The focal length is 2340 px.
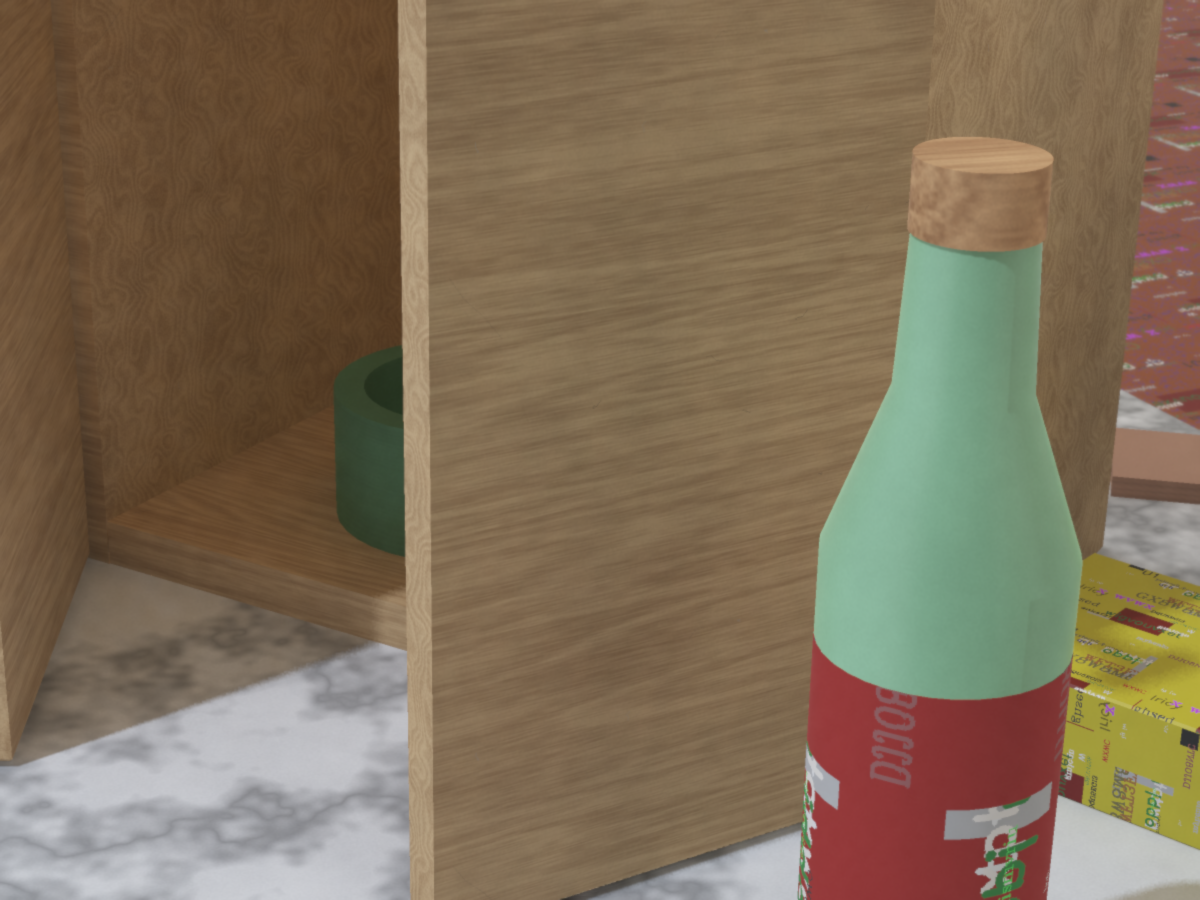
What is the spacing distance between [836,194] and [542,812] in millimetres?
182

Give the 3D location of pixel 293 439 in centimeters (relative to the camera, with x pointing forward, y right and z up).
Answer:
(91.2, -11.9, 0.4)

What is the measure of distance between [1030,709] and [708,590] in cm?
12.9

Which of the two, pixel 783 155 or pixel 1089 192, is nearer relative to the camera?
pixel 783 155

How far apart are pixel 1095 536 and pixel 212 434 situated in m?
0.33

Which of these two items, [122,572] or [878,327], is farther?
[122,572]

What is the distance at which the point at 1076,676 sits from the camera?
2.282 ft

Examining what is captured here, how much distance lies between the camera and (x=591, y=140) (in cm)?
56.5

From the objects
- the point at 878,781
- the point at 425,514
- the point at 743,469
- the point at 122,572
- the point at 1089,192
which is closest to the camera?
the point at 878,781

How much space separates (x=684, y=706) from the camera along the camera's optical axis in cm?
64.4

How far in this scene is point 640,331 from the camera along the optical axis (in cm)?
59.2

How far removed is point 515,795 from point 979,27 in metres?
0.25

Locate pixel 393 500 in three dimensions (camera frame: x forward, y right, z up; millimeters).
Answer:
(808, -71, -17)

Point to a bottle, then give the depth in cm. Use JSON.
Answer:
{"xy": [948, 571], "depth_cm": 51.0}

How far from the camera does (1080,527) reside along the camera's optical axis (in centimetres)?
84.2

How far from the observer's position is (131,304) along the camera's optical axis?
2.704ft

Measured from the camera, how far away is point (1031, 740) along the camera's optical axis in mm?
529

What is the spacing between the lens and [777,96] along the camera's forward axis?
0.59m
